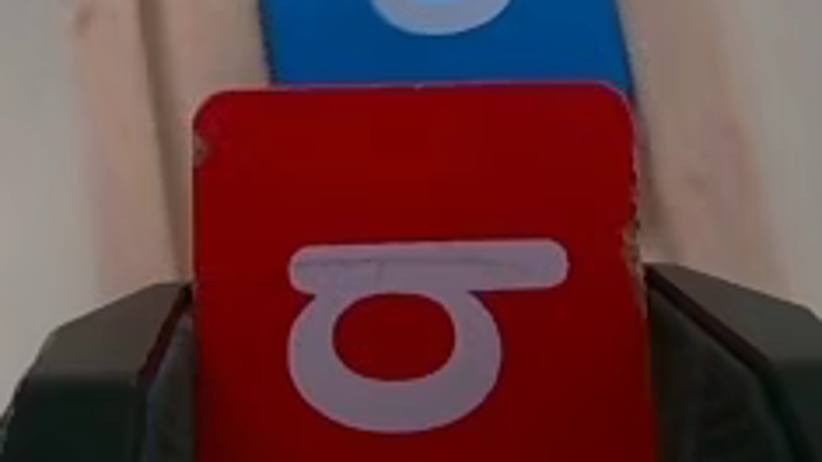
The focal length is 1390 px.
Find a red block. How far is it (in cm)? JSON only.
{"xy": [414, 257], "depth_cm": 9.7}
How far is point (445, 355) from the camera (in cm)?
9.6
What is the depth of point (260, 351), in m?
0.097
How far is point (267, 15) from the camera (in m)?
0.134
